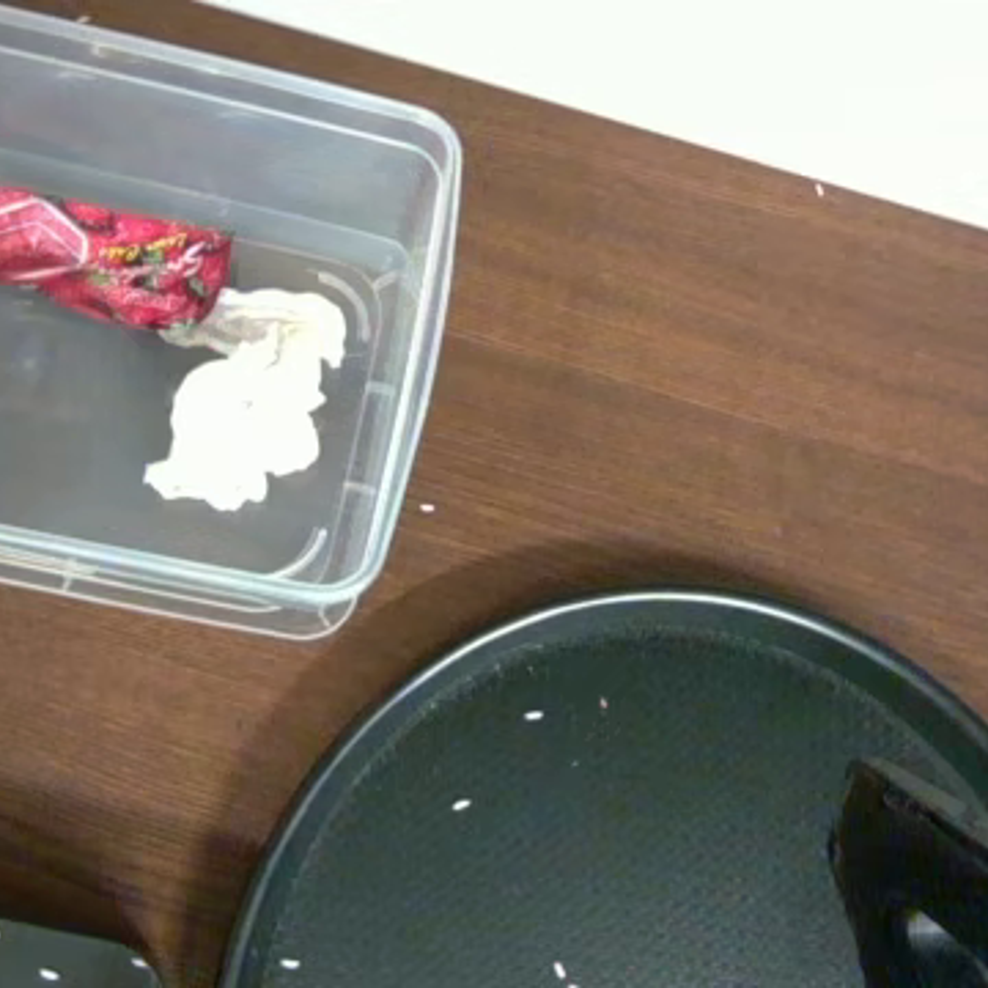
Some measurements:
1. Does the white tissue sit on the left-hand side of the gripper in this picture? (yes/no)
Yes.
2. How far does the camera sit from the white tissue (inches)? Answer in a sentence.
In this image, the depth of the white tissue is roughly 14.3 in.
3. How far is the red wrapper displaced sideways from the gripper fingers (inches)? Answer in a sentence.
The lateral shift required before the jaws line up with the red wrapper is 4.6 in left.
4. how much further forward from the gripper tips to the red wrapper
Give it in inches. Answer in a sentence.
The red wrapper lies ahead of the gripper tips, along the gripper axis, by 12.3 in.
